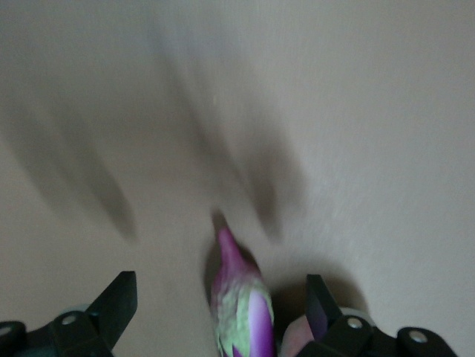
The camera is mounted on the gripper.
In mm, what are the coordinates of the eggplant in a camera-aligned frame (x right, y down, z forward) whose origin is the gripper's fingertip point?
[11, 5, 1]
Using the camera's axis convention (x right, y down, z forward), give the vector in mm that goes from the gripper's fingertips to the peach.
[44, 32, 7]
